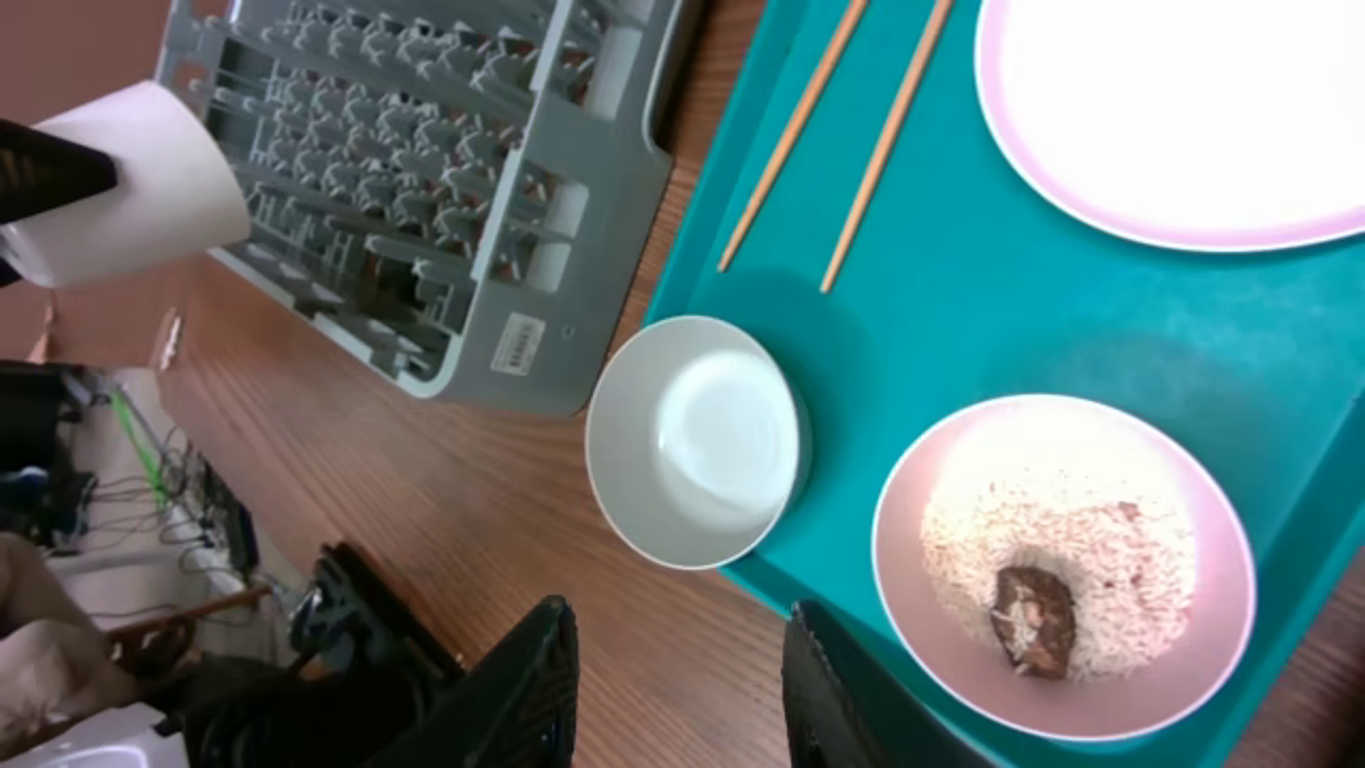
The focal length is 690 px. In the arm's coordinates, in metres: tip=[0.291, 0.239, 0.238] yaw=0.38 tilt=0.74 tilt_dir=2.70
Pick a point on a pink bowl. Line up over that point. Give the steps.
Pink bowl: at (1101, 711)
Where the gripper would land: (970, 507)
Offset right in the image ≈ 0.045 m
Offset up in the image ≈ -0.068 m
Image right, in the arm's axes = (cos(yaw), sin(yaw)) = (cos(0.38), sin(0.38)) = (0.929, 0.371)
Image up, in the arm's axes = (-sin(yaw), cos(yaw)) = (-0.371, 0.929)
Move = offset right × image right + offset up × image up = 0.045 × (0.929, 0.371) + (-0.068) × (-0.371, 0.929) = (0.067, -0.046) m
New position = tip + move = (0.291, 0.239) + (0.067, -0.046) = (0.358, 0.193) m
Distance to move = √(0.067² + (-0.046)²) = 0.081 m
Lined up before the move (within 0.02 m)? 0.081 ≥ 0.02, so no
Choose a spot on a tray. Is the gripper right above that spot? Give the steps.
Tray: at (992, 301)
Where the gripper would land: (970, 507)
Offset right in the image ≈ 0.011 m
Offset up in the image ≈ 0.088 m
Image right, in the arm's axes = (cos(yaw), sin(yaw)) = (cos(0.38), sin(0.38)) = (0.929, 0.371)
Image up, in the arm's axes = (-sin(yaw), cos(yaw)) = (-0.371, 0.929)
Move = offset right × image right + offset up × image up = 0.011 × (0.929, 0.371) + 0.088 × (-0.371, 0.929) = (-0.022, 0.086) m
New position = tip + move = (0.291, 0.239) + (-0.022, 0.086) = (0.269, 0.325) m
Distance to move = √((-0.022)² + 0.086²) = 0.089 m
Lined up (within 0.02 m)? 0.089 ≥ 0.02, so no
